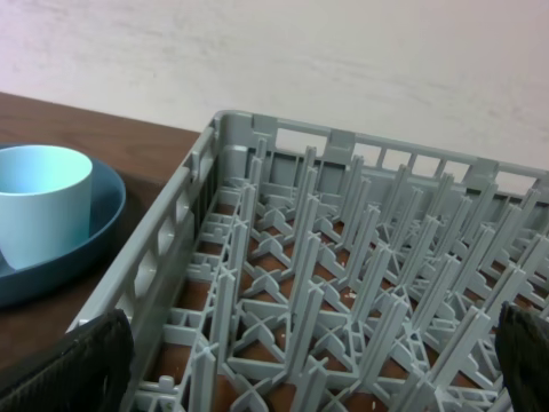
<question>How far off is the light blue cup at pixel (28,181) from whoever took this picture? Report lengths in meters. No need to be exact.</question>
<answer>About 0.29m.</answer>
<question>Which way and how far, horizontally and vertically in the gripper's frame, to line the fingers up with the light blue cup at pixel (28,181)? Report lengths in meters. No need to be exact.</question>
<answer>0.22m left, 0.03m down.</answer>
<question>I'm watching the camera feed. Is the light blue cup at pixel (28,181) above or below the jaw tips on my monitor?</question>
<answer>Above.</answer>
